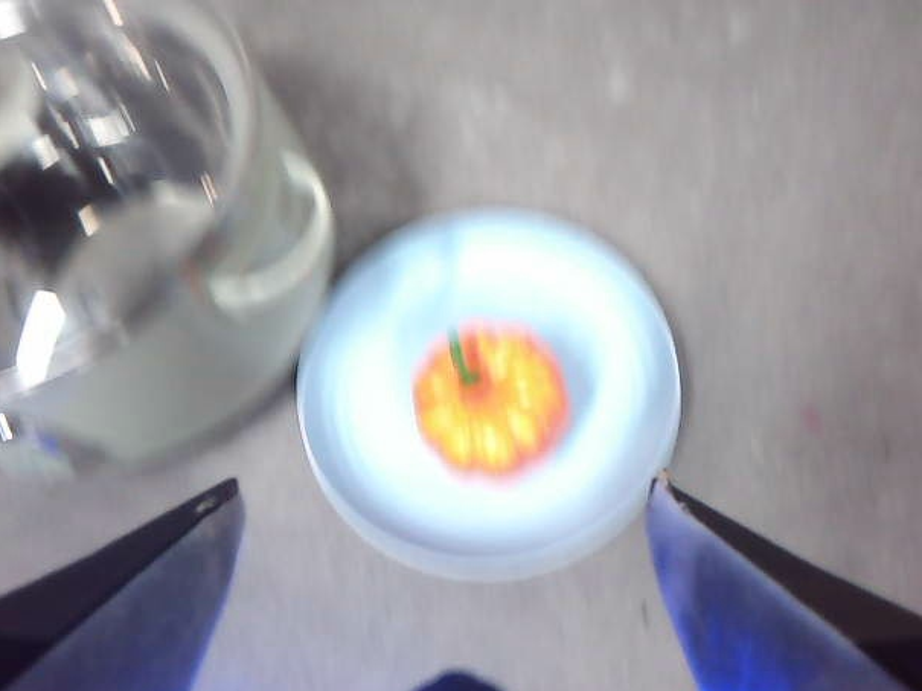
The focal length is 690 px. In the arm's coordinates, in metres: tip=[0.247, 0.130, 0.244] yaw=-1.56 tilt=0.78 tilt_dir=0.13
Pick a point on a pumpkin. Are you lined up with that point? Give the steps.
Pumpkin: at (489, 395)
Going straight down, the gripper lands at: (494, 598)
Error right in the picture ≈ 0.002 m
Error up in the picture ≈ 0.086 m
Picture right, in the arm's axes = (cos(yaw), sin(yaw)) = (cos(-1.56), sin(-1.56)) = (0.011, -1.000)
Picture up, in the arm's axes = (-sin(yaw), cos(yaw)) = (1.000, 0.011)
Move = error right × picture right + error up × picture up = 0.002 × (0.011, -1.000) + 0.086 × (1.000, 0.011) = (0.086, -0.001) m
New position = tip + move = (0.247, 0.130) + (0.086, -0.001) = (0.333, 0.129) m
Distance to move = √(0.086² + (-0.001)²) = 0.086 m
Lined up (within 0.02 m)? 0.086 ≥ 0.02, so no
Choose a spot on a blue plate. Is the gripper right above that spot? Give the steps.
Blue plate: at (493, 266)
Going straight down, the gripper lands at: (494, 598)
Error right in the picture ≈ 0.003 m
Error up in the picture ≈ 0.184 m
Picture right, in the arm's axes = (cos(yaw), sin(yaw)) = (cos(-1.56), sin(-1.56)) = (0.011, -1.000)
Picture up, in the arm's axes = (-sin(yaw), cos(yaw)) = (1.000, 0.011)
Move = error right × picture right + error up × picture up = 0.003 × (0.011, -1.000) + 0.184 × (1.000, 0.011) = (0.184, -0.001) m
New position = tip + move = (0.247, 0.130) + (0.184, -0.001) = (0.431, 0.129) m
Distance to move = √(0.184² + (-0.001)²) = 0.184 m
Lined up (within 0.02 m)? 0.184 ≥ 0.02, so no
